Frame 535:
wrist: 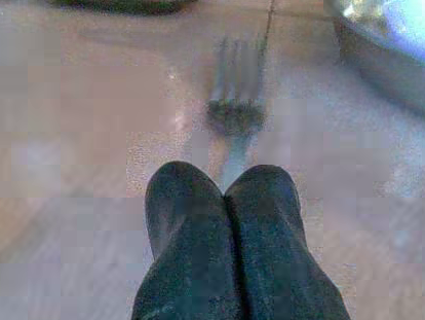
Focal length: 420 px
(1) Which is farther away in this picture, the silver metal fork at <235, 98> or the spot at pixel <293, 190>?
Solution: the silver metal fork at <235, 98>
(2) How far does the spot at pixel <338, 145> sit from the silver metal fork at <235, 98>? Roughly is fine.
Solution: 48 millimetres
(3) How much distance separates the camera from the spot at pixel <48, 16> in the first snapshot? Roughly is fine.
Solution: 239 millimetres
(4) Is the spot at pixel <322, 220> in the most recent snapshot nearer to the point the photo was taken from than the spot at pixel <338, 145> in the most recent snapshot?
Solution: yes
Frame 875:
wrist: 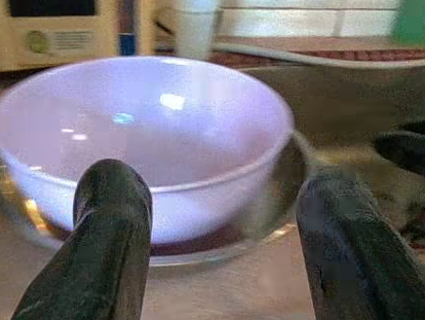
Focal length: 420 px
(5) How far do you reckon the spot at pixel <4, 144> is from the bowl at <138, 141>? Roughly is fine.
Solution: 91 millimetres
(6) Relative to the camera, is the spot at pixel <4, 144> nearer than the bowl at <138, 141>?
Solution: yes
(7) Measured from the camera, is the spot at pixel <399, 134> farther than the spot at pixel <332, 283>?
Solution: yes
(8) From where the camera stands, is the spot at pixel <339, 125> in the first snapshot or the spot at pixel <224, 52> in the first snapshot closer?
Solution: the spot at pixel <339, 125> in the first snapshot
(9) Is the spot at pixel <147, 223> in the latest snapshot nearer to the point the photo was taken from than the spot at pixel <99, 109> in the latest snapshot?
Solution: yes
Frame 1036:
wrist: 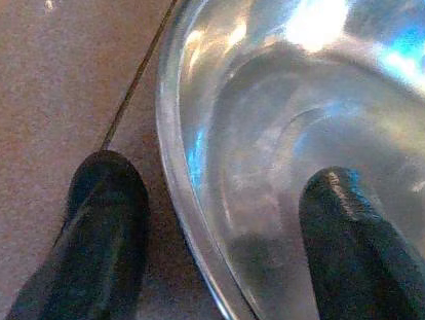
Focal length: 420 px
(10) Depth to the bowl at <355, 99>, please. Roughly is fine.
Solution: 170 millimetres
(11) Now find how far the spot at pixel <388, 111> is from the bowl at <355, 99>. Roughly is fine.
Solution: 16 millimetres
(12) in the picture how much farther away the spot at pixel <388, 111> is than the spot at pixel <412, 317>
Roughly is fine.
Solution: 118 millimetres
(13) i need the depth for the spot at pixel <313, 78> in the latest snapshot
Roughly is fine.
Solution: 166 millimetres
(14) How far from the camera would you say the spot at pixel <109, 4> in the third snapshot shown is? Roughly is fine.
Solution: 159 millimetres
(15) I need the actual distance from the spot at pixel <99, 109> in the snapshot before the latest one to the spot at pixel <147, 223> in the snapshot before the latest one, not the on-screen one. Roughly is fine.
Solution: 176 millimetres
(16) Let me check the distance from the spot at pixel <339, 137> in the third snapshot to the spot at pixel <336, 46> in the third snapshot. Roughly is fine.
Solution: 43 millimetres
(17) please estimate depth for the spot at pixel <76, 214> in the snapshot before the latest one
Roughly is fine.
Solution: 92 millimetres
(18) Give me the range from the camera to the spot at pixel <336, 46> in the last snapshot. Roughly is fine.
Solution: 176 millimetres
